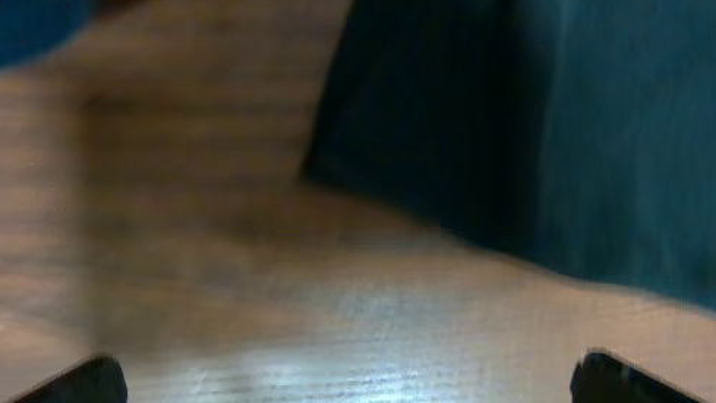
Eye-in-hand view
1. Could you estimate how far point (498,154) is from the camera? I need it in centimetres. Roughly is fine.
roughly 14 centimetres
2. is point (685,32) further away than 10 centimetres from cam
yes
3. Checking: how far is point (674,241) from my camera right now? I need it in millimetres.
roughly 143 millimetres
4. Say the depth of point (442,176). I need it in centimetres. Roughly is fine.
roughly 13 centimetres
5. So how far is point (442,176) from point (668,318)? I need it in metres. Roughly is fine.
roughly 0.08 metres
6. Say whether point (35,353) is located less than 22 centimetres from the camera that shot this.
yes
